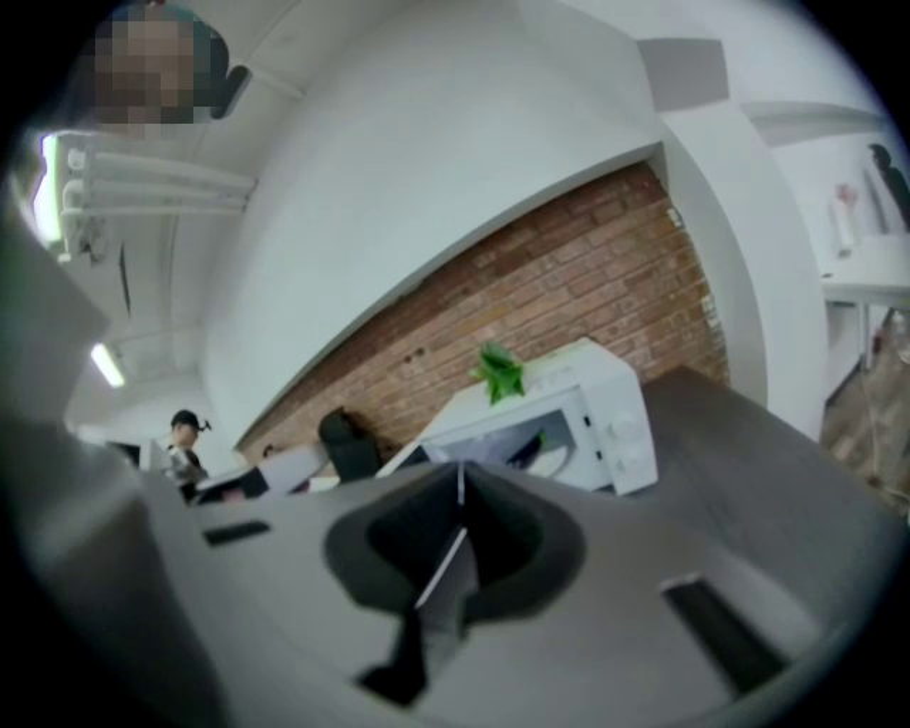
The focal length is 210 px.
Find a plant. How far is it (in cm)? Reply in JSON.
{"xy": [501, 370], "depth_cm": 42.9}
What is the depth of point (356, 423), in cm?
107.7
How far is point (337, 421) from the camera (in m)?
0.916
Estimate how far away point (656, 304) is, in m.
0.517
